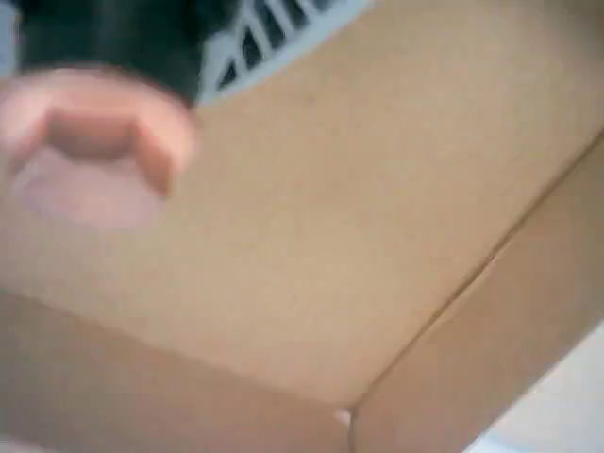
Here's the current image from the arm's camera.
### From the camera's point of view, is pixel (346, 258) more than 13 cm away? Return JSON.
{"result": true}

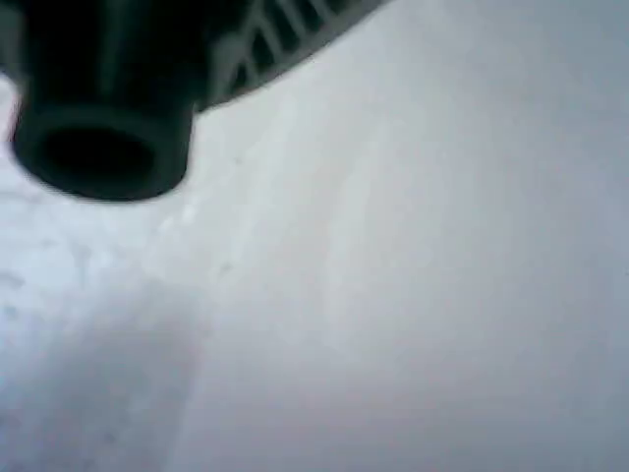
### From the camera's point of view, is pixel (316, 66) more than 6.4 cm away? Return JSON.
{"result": true}

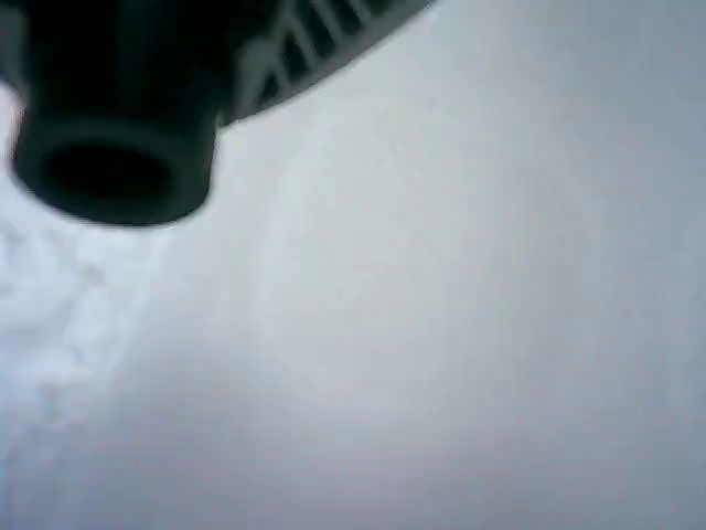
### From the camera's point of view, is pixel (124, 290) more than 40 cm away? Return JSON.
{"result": false}

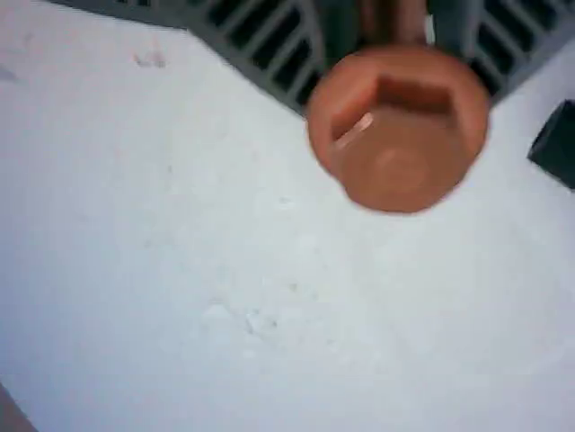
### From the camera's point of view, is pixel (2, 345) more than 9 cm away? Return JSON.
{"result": true}

